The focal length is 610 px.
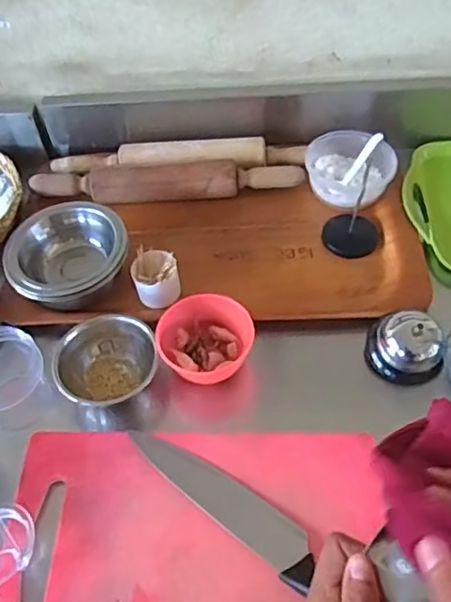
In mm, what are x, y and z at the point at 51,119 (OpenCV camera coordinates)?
(-255, -265, 878)

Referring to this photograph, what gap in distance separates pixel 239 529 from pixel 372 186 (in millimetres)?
477

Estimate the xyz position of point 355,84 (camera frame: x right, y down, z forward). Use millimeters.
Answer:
(182, -302, 855)

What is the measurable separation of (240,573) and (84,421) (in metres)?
0.254

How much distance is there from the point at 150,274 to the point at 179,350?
0.323 feet

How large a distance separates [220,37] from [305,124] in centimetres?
17.4

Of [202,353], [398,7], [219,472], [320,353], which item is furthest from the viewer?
[320,353]

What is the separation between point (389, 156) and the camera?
80.1 cm

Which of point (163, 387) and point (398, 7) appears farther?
point (398, 7)

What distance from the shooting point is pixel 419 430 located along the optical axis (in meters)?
0.358

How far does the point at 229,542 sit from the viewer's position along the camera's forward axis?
1.822 ft

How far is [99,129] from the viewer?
2.903ft

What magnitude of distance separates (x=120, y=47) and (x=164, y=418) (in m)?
0.507

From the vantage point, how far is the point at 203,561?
0.549 metres

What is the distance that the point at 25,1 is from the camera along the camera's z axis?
2.574 feet

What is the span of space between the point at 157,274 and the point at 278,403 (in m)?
0.775

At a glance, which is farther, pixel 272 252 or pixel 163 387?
pixel 272 252

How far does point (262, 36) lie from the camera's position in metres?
0.810

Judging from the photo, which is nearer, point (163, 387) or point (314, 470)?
point (314, 470)

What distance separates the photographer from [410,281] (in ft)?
2.401

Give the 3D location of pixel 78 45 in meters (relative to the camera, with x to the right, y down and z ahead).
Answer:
(-0.204, -0.354, 0.830)

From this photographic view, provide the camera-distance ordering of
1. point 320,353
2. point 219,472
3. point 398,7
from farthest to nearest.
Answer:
point 320,353
point 398,7
point 219,472

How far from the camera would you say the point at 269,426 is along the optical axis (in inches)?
56.00
